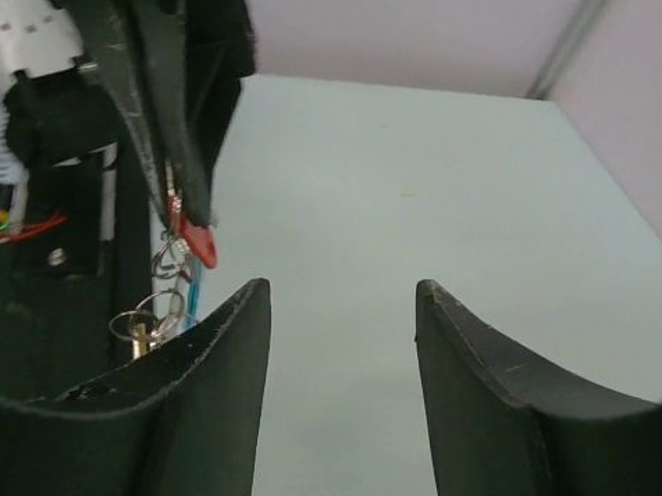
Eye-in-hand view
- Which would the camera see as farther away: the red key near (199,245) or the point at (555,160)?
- It's the point at (555,160).
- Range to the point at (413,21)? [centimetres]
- Around 82.5 cm.
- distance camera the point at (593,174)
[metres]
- Roughly 0.818 m from the viewpoint.
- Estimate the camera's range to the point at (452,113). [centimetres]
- The point at (452,113) sits about 82.5 cm away.
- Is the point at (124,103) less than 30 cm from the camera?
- Yep
